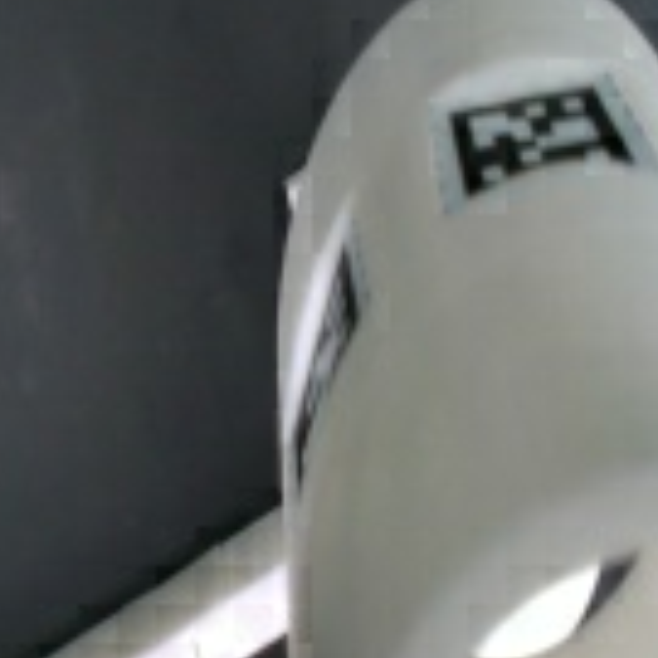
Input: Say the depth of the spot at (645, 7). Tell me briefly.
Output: The spot at (645, 7) sits about 35.4 cm away.
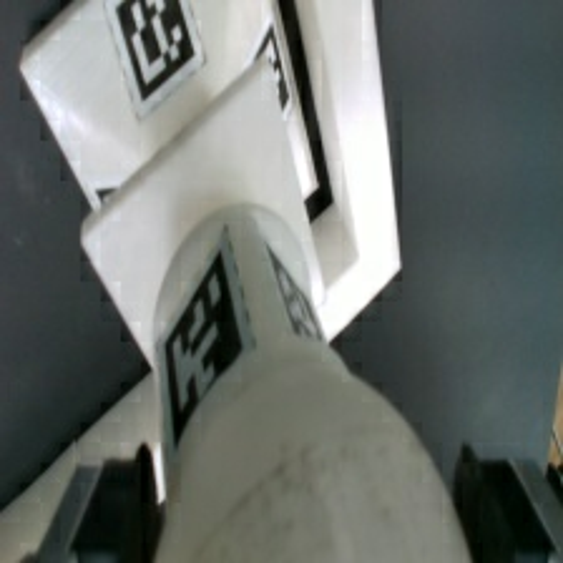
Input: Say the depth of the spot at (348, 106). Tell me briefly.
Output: The spot at (348, 106) sits about 15.4 cm away.
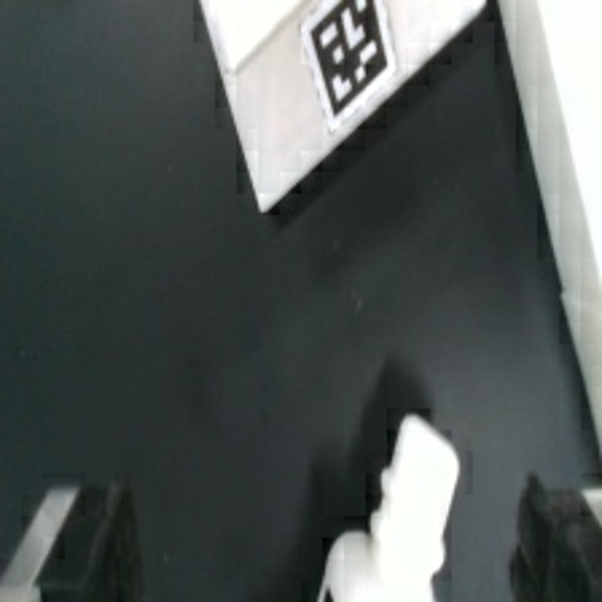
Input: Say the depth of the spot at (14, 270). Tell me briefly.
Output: The spot at (14, 270) sits about 18.3 cm away.
